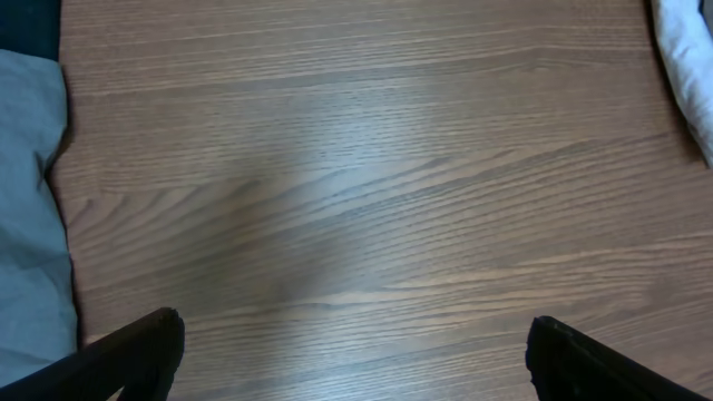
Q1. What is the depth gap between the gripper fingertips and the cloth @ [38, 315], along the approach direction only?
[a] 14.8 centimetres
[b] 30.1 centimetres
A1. [a] 14.8 centimetres

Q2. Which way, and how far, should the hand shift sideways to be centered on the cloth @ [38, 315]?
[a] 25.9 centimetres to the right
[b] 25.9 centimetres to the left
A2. [b] 25.9 centimetres to the left

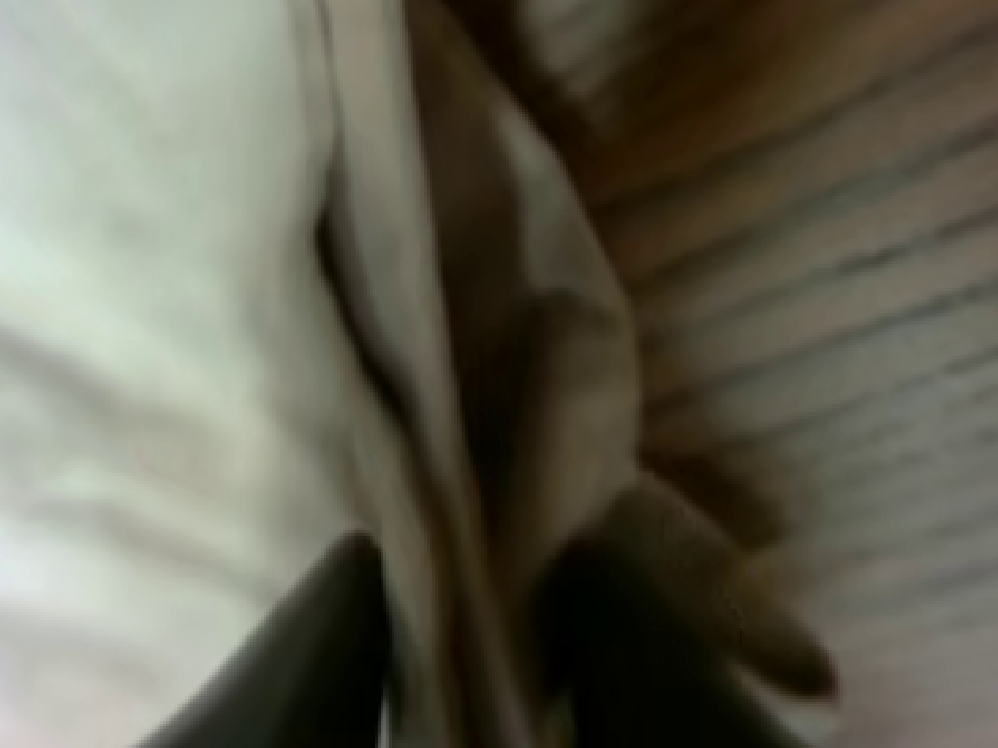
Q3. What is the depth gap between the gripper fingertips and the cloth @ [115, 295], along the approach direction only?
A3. 1.9 centimetres

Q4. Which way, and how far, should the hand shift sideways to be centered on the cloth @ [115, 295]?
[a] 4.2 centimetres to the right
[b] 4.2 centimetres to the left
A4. [b] 4.2 centimetres to the left

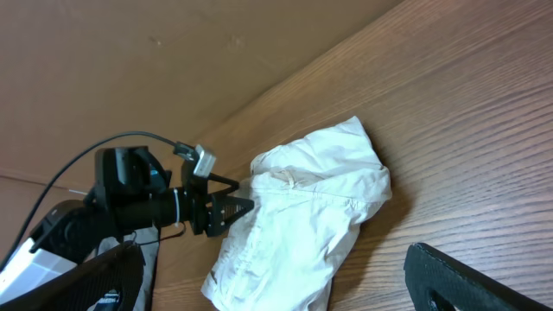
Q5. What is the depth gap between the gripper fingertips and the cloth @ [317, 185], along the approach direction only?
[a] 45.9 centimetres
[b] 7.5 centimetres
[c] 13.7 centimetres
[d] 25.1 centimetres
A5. [d] 25.1 centimetres

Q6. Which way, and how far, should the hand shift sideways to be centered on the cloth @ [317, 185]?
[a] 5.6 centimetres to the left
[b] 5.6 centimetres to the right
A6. [b] 5.6 centimetres to the right

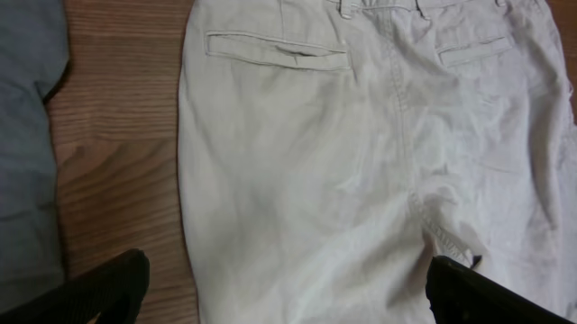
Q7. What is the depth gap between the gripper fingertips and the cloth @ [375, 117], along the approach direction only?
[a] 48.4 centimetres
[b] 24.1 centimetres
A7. [b] 24.1 centimetres

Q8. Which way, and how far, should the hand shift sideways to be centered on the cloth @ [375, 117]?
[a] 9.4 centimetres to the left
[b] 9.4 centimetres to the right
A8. [b] 9.4 centimetres to the right

